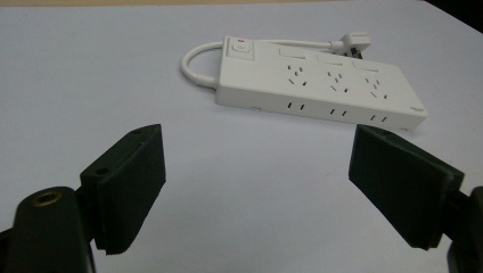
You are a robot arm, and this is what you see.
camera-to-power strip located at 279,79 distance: 9.6 in
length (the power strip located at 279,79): 8.3 in
